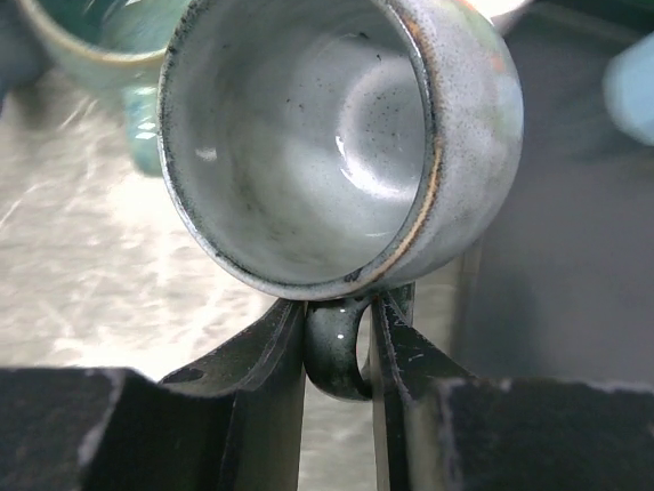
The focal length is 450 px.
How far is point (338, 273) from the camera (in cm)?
12.0
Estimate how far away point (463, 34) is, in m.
0.095
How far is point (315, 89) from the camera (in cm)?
13.7
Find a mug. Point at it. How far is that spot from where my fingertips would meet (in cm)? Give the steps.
Where the fingertips would meet: at (343, 294), depth ~ 14.9 cm
Mug: at (341, 101), depth ~ 14.1 cm
Forward = object depth - fingertip depth = 14.1 - 14.9 = -0.8 cm
Right of the fingertips ~ 0.0 cm
Down from the fingertips ~ -6.2 cm
Total distance = sqrt(forward**2 + right**2 + down**2) = sqrt((-0.8)**2 + 0.0**2 + (-6.2)**2) = 6.3 cm
